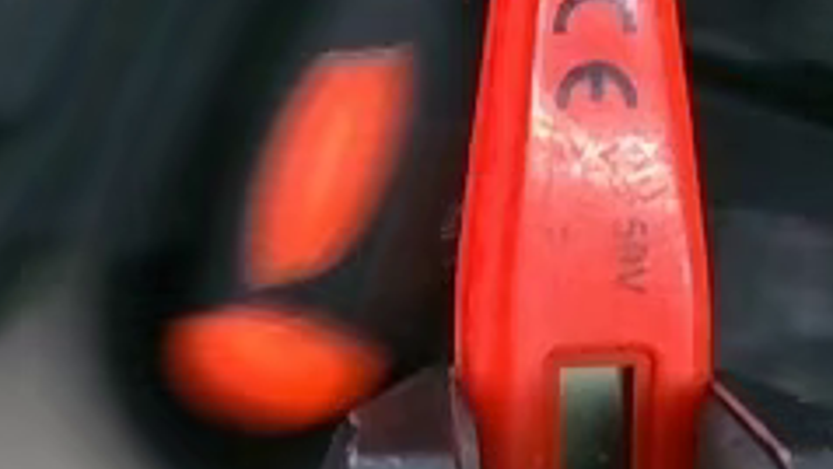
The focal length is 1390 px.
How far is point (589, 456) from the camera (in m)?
0.09
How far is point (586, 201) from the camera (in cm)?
9.1
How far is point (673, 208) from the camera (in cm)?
9.3
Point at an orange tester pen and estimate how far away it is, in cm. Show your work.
Position in the image: (568, 257)
Edges: (456, 315), (708, 315)
Apparent size = 708 − 456 = 252 px
Real size ≈ 1.7 cm
Distance = focal length × real size ÷ apparent size = 1390 × 1.7 ÷ 252 = 9.4 cm
